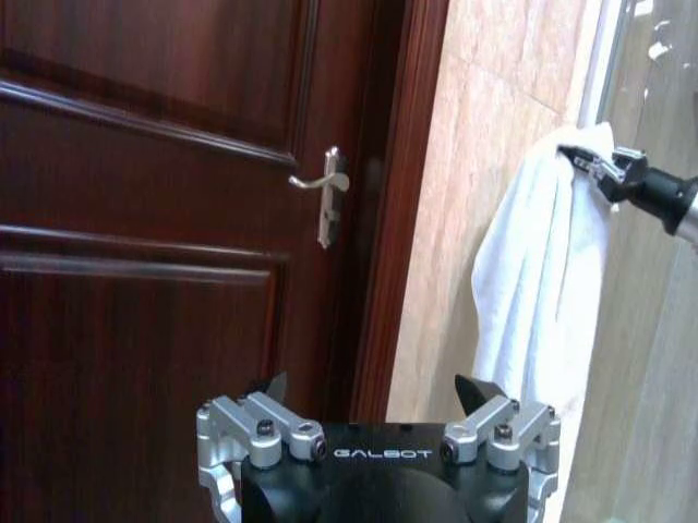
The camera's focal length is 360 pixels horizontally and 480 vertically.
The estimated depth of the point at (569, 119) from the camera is 34.1 in.
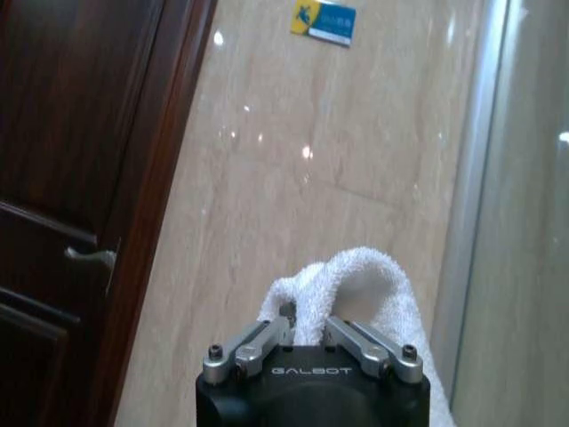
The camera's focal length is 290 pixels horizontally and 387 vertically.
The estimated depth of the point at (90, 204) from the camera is 26.3 in.
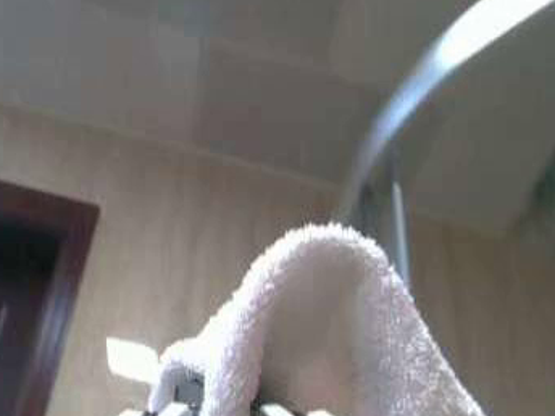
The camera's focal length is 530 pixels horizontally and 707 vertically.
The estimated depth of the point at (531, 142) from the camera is 53.5 in.
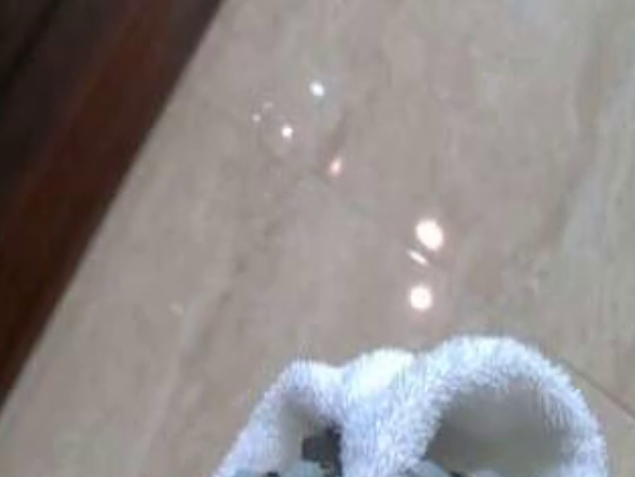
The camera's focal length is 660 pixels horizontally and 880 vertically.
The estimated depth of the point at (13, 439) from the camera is 15.5 in.
